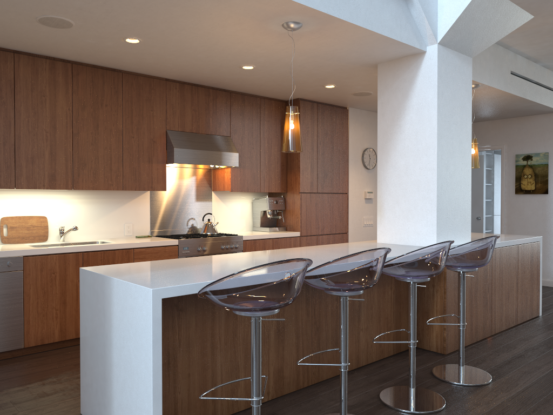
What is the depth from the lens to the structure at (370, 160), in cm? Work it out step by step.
Edge pixels: (369, 147), (369, 169)
Actual size across the view ≈ 30.8 cm
Apparent size = 169 − 147 = 22 px
Focal length ≈ 480 px
Distance = focal length × actual size / apparent size = 480 × 30.8 / 22 = 672.0 cm
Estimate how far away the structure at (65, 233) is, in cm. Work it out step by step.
Edge pixels: (59, 229), (78, 229)
Actual size across the view ≈ 17.8 cm
Apparent size = 78 − 59 = 19 px
Distance = focal length × actual size / apparent size = 480 × 17.8 / 19 = 449.7 cm
